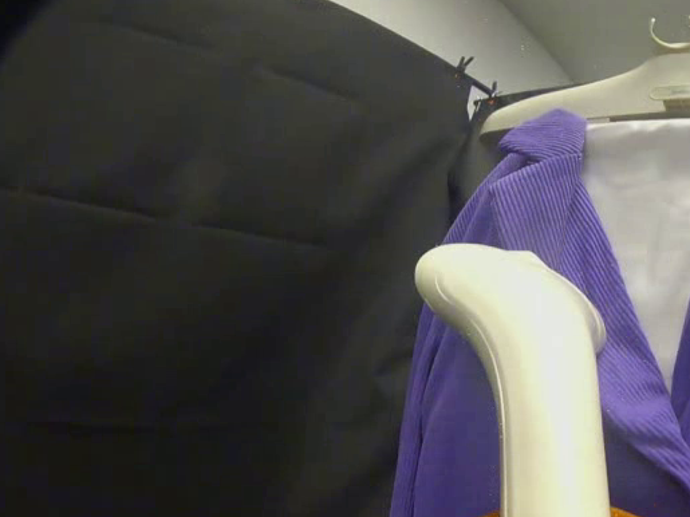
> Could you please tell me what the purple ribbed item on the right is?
A corduroy jacket
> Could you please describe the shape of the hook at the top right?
Curved, like a hook
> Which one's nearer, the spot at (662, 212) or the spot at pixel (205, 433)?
the spot at (662, 212)
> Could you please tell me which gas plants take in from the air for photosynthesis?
Carbon dioxide
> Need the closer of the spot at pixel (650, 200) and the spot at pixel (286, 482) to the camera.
the spot at pixel (650, 200)
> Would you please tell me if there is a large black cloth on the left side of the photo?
Yes, a large black cloth fills the left side.
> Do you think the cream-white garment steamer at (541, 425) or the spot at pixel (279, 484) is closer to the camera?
the cream-white garment steamer at (541, 425)
